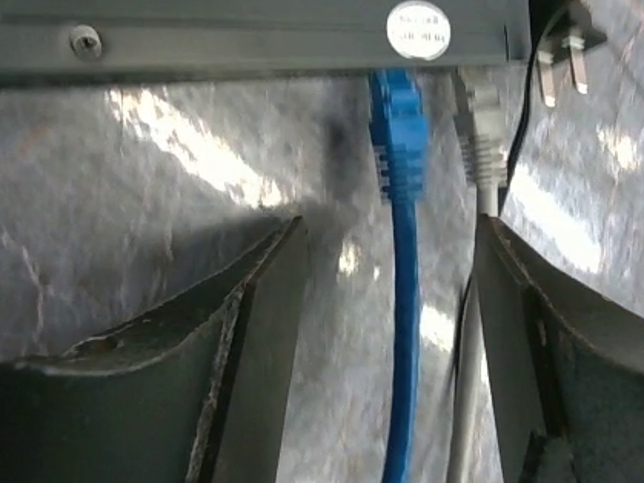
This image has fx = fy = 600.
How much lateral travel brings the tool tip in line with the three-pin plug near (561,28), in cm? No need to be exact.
Right: 5 centimetres
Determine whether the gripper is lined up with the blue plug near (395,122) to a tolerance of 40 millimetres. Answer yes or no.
Yes
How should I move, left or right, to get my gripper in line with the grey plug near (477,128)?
Right
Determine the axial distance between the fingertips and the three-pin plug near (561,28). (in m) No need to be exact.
0.07 metres
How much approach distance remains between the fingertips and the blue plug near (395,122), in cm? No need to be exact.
2 centimetres
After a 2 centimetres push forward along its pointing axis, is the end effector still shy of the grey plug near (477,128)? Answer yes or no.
Yes
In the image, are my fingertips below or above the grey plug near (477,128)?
Below
